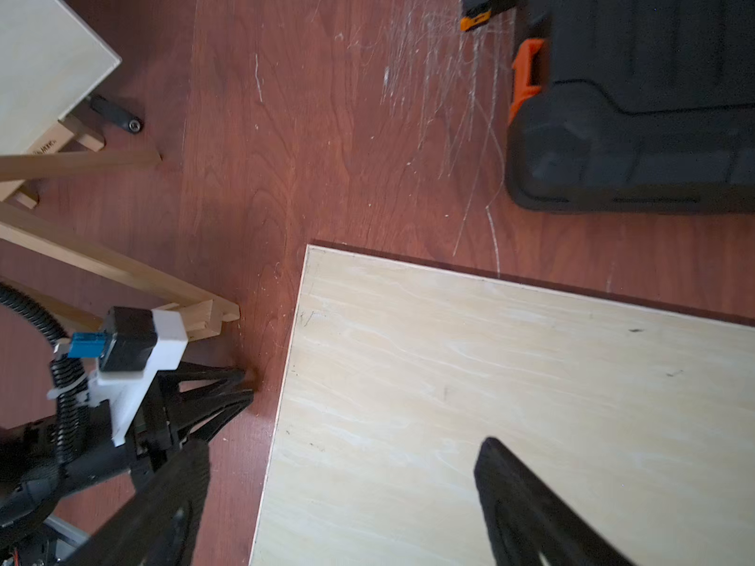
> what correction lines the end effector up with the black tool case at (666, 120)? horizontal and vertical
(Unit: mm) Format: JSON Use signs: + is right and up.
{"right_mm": 159, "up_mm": 83}
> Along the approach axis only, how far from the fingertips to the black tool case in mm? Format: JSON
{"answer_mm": 113}
